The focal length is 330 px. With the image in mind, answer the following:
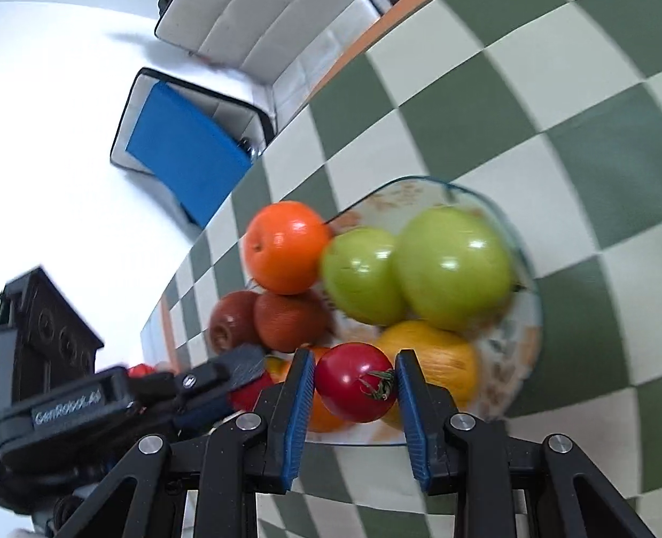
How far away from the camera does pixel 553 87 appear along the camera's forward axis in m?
0.140

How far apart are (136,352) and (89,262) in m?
0.317

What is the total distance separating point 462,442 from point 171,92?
1.011m

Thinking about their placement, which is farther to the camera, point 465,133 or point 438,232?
point 465,133

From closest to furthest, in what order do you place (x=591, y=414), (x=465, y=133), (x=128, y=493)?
(x=128, y=493) → (x=591, y=414) → (x=465, y=133)

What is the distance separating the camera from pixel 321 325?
0.241 metres

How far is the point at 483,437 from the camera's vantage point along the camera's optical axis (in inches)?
2.66

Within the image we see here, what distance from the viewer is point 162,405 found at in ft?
0.403

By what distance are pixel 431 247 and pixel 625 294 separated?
111 millimetres

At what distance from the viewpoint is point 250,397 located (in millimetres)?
152

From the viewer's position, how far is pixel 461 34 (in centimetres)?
18.0

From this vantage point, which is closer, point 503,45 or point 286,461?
point 286,461

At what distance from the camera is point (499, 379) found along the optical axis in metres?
0.151

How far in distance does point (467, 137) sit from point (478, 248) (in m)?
0.097

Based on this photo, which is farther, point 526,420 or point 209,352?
point 209,352

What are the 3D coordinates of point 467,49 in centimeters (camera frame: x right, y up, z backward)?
(9.2, 15.4, -17.8)

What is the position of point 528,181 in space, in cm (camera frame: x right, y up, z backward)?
(11.1, 5.1, -15.8)

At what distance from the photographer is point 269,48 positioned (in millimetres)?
774

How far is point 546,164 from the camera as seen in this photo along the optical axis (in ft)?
0.491

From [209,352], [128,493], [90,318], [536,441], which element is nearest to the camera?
[128,493]

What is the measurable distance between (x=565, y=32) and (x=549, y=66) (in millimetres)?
32

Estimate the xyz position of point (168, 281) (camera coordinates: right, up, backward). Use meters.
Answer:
(-0.539, -0.039, -0.994)

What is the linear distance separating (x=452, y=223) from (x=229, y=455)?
12.3cm
